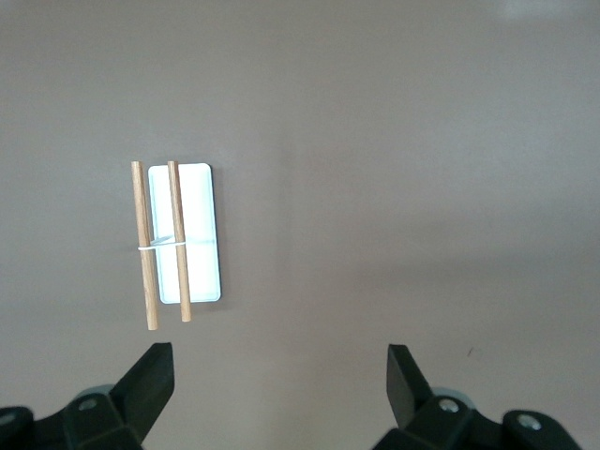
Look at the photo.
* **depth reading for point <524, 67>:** 61.4 cm
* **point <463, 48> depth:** 61.0 cm
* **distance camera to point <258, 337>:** 65.7 cm
